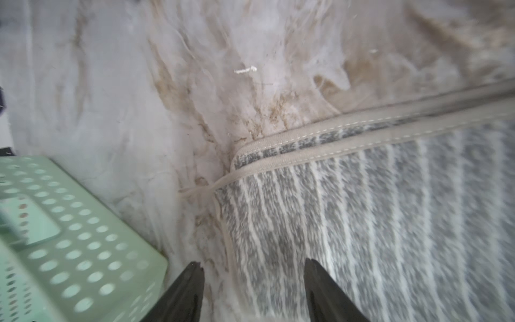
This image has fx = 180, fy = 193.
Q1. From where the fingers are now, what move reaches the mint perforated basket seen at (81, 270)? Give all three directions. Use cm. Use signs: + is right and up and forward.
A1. [-14.1, -4.8, 3.3]

